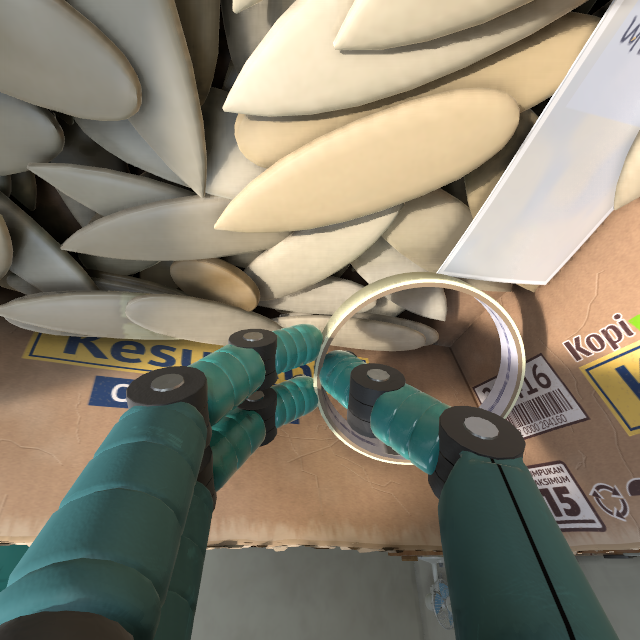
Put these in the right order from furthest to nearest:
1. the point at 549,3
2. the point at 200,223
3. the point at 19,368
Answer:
the point at 19,368 > the point at 200,223 > the point at 549,3

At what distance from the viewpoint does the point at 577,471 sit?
0.418 feet

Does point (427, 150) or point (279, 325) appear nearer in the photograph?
point (427, 150)

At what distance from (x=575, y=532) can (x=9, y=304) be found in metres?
0.24

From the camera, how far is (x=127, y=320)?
0.13 m

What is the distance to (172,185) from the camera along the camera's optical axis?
0.10m

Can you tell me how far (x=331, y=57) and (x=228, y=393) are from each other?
8.2 cm

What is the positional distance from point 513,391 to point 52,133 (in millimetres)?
171

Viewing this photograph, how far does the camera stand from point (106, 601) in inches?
1.38

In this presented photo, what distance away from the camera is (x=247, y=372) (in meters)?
0.09

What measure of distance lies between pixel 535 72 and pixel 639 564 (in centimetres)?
276.3

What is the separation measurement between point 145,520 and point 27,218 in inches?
4.59

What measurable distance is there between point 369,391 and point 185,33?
0.10 metres

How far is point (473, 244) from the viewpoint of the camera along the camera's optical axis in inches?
4.21

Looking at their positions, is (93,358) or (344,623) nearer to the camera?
(93,358)

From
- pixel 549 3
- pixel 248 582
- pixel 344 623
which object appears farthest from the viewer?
pixel 344 623

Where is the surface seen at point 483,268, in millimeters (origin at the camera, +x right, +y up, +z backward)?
(61, 19, -117)

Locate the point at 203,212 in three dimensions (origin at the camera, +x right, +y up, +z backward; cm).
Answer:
(-3.7, 3.4, -9.7)

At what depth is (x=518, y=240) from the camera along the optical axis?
10.8 centimetres

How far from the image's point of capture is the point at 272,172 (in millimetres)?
83

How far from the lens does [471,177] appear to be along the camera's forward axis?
93 mm

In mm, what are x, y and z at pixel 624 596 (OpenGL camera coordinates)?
(1683, -1528, -1716)
